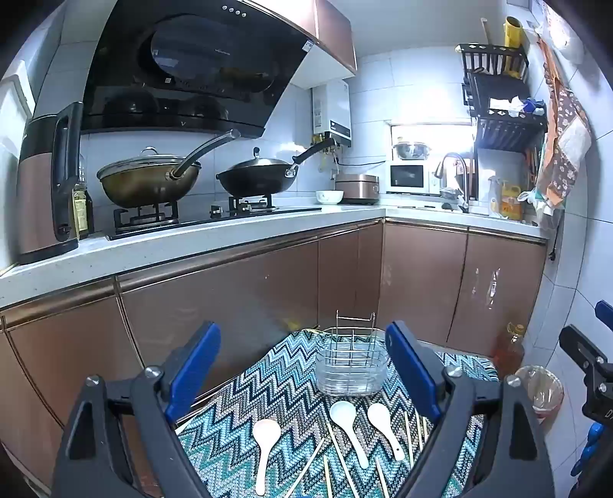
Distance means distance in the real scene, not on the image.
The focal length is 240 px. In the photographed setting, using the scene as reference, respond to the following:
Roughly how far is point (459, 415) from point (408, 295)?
1.229 meters

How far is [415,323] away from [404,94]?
5.354 feet

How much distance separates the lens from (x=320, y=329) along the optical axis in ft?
2.661

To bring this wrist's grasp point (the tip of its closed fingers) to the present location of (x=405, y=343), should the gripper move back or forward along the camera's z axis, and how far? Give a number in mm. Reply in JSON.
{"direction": "back", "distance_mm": 34}

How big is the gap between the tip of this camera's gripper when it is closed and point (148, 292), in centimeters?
33.8

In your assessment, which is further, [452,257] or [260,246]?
[452,257]

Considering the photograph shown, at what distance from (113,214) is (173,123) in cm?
42.3

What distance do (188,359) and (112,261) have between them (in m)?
0.320

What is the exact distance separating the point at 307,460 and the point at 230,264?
40.5cm

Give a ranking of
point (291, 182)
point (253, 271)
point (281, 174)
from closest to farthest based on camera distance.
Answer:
point (253, 271)
point (281, 174)
point (291, 182)

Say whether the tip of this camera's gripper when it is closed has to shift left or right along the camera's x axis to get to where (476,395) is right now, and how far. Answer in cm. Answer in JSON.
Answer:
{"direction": "right", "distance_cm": 6.3}

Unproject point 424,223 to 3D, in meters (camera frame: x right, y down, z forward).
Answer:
(0.591, -0.168, 1.031)

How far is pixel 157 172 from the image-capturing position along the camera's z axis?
0.461 meters

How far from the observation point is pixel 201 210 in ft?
3.200

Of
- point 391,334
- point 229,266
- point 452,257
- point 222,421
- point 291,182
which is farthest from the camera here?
point 452,257

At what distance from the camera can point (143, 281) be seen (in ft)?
1.085

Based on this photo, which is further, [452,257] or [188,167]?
[452,257]

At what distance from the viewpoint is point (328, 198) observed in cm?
142.1

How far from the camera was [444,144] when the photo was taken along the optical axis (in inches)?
51.98

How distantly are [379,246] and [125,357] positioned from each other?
113.0cm

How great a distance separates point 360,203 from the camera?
156.5cm

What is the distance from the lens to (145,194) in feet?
1.582

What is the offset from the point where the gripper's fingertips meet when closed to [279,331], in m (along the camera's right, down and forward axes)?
(-0.066, 0.171, 0.504)

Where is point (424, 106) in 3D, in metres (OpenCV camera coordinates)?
(0.893, -1.118, 1.296)

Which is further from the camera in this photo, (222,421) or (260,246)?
(260,246)

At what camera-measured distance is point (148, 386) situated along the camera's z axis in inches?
2.50

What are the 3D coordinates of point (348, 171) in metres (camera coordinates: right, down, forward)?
(0.358, -0.687, 1.764)
